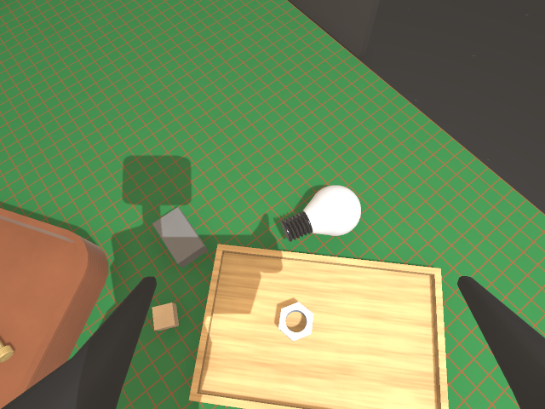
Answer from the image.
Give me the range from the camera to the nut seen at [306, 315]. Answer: 0.346 metres
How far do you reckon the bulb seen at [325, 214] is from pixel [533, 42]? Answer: 1.849 metres
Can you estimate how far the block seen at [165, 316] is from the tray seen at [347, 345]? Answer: 0.184 metres
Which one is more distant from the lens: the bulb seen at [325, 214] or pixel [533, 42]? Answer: pixel [533, 42]
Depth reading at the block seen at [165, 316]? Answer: 0.356 metres
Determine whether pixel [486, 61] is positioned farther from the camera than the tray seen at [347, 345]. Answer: yes
